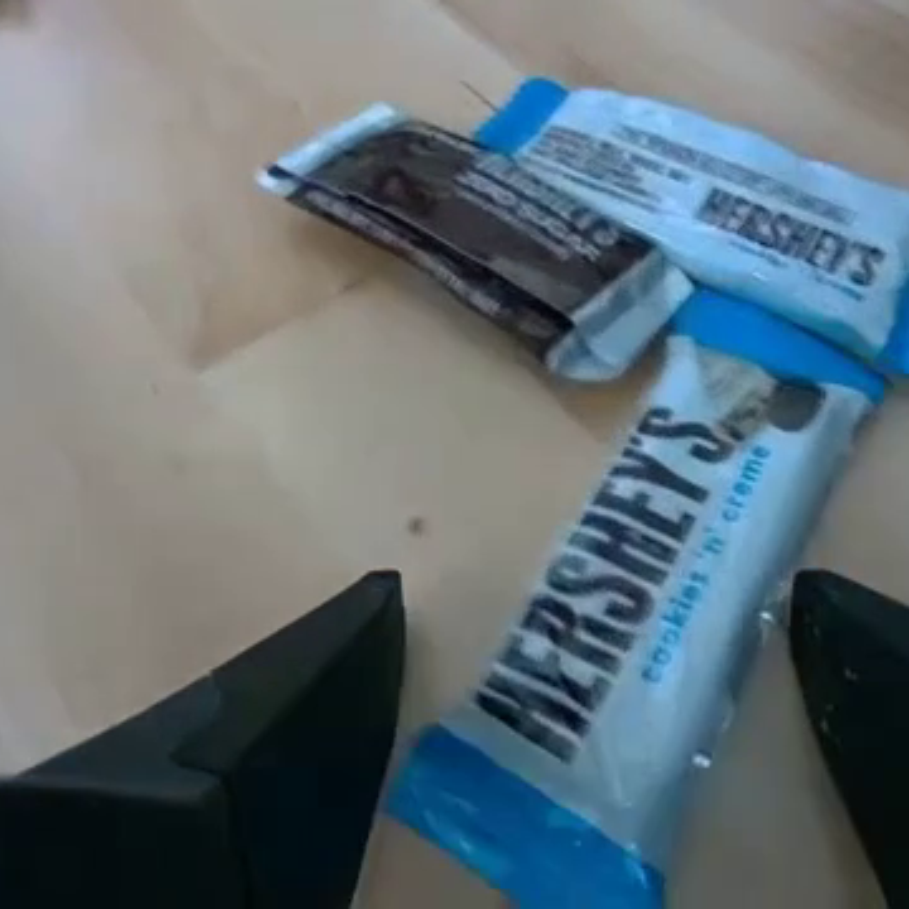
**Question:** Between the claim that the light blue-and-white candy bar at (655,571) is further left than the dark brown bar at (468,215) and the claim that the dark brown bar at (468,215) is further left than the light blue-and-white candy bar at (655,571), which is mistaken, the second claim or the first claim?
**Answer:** The first claim.

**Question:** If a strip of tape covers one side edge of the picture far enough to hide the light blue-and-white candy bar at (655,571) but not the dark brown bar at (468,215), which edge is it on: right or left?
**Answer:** Right.

